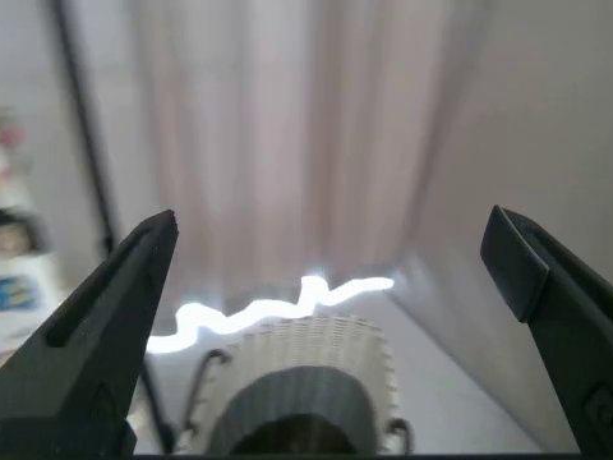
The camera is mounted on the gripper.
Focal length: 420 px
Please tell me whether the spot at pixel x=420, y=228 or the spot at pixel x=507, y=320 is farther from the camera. the spot at pixel x=420, y=228
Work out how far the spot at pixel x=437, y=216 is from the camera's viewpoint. 111.5cm
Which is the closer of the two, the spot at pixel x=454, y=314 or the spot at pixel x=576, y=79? the spot at pixel x=576, y=79
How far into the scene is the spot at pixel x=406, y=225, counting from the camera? 122.0cm
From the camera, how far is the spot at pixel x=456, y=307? 111.8cm
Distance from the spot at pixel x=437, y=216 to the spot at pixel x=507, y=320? 31.1cm
